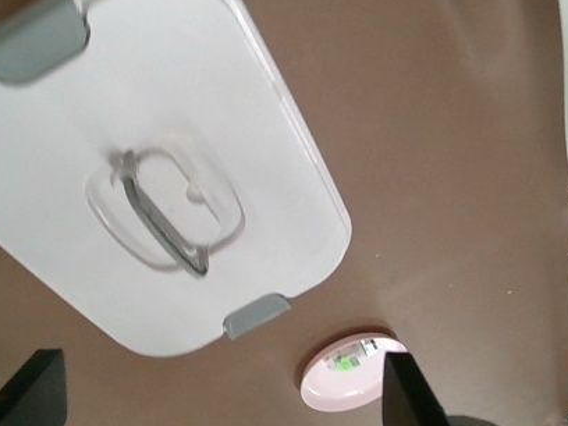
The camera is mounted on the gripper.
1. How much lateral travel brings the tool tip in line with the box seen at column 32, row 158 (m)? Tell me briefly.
0.140m to the left, roughly.
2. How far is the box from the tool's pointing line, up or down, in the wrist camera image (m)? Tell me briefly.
It's 0.058m up.
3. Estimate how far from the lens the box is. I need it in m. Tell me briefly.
That's 0.358m.
